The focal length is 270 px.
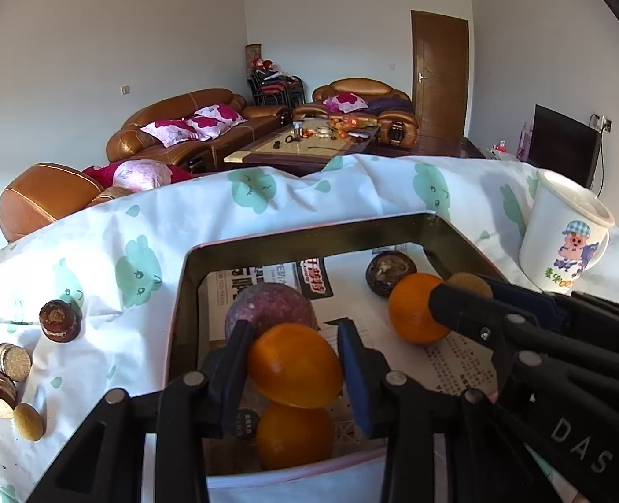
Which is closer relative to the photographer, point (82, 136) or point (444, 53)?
point (82, 136)

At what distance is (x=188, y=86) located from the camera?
8.521 feet

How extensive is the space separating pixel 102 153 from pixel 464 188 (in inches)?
105.99

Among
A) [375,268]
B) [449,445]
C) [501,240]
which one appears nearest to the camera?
[449,445]

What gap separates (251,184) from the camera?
0.731ft

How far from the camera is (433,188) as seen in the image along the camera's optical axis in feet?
0.80

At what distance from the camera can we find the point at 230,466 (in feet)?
0.33

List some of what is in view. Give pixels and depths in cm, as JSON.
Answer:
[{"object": "tray", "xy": [300, 233], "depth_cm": 19.2}, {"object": "orange", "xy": [294, 365], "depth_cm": 9.1}]

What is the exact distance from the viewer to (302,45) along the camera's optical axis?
3286mm

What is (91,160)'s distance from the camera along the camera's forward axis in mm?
1708

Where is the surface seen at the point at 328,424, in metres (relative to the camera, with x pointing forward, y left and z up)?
(0.101, -0.009, -0.076)

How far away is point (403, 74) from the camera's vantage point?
323.9 cm

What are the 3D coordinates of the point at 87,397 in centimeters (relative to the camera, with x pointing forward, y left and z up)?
(11.8, 15.2, -10.1)

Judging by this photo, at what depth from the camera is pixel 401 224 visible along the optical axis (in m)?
0.21

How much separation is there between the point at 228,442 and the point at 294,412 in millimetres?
48

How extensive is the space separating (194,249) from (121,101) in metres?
2.79

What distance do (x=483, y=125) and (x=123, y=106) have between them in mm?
4337

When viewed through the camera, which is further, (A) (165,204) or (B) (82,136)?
(B) (82,136)
